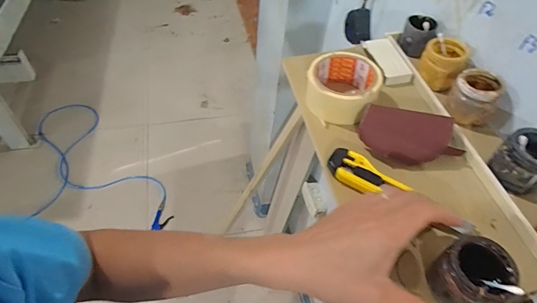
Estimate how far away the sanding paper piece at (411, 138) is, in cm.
41.4
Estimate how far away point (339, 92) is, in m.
0.44
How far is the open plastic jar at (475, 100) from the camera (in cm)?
44.8
